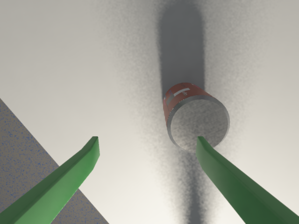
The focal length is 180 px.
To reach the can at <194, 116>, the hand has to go right.
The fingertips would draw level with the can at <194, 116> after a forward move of 6.8 cm.
